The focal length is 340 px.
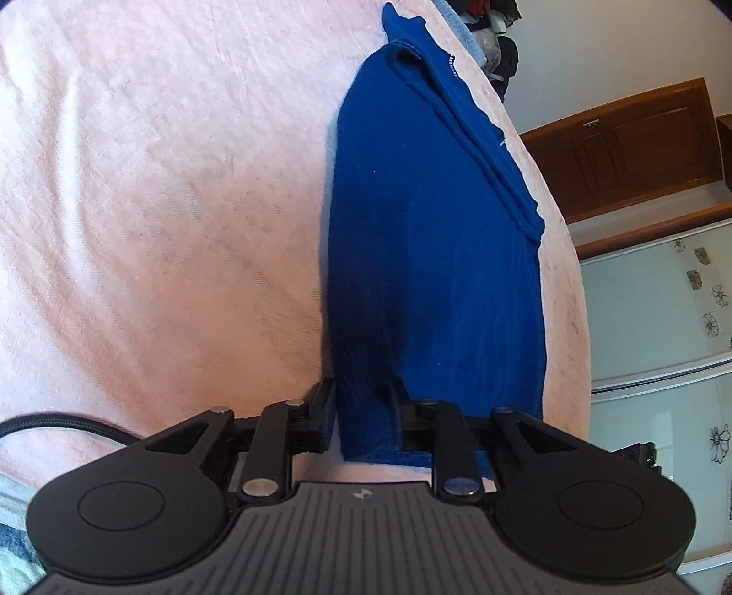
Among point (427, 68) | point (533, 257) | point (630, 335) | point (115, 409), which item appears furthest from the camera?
point (630, 335)

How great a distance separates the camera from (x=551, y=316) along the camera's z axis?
55.7 centimetres

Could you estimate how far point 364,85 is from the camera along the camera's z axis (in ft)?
0.754

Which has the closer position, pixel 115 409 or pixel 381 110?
pixel 115 409

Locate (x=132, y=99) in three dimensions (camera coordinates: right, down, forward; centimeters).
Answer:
(-9.8, -8.8, 10.2)

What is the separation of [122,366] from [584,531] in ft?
0.433

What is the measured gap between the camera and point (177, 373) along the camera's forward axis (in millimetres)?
110

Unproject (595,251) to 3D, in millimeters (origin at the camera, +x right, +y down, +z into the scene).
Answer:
(1219, -276, 1463)

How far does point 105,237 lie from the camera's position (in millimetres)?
95

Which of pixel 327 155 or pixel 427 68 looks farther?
pixel 427 68

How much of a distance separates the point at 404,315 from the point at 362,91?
6.79 inches

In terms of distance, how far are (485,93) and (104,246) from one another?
2.480 ft

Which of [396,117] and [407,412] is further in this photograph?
[396,117]

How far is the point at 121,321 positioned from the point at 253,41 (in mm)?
180

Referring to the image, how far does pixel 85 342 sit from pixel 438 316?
0.664 ft

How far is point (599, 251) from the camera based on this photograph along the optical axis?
1.450m

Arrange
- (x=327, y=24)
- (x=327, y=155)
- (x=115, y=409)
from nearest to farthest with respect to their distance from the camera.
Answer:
1. (x=115, y=409)
2. (x=327, y=155)
3. (x=327, y=24)

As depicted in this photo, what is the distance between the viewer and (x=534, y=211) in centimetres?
54.0

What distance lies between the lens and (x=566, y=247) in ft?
2.862

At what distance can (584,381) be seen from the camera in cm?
76.1

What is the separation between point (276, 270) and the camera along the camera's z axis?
151 mm

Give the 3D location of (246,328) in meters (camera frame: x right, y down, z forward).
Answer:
(-0.047, 0.010, 0.135)

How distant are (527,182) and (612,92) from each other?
6.794 feet
